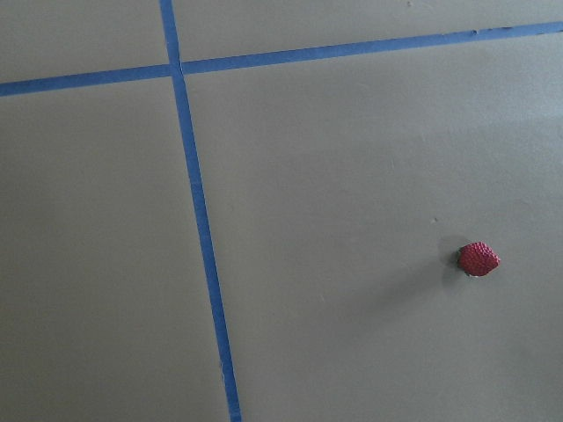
The spot at x=474, y=180: less than 50 cm from camera?
Options: No | Yes
Yes
Which is closer to the camera if you compare the spot at x=543, y=156 and the spot at x=98, y=160?
Options: the spot at x=98, y=160 | the spot at x=543, y=156
the spot at x=98, y=160
I need to know: is the spot at x=188, y=222 over 17 cm from the camera?
Options: Yes | No
Yes
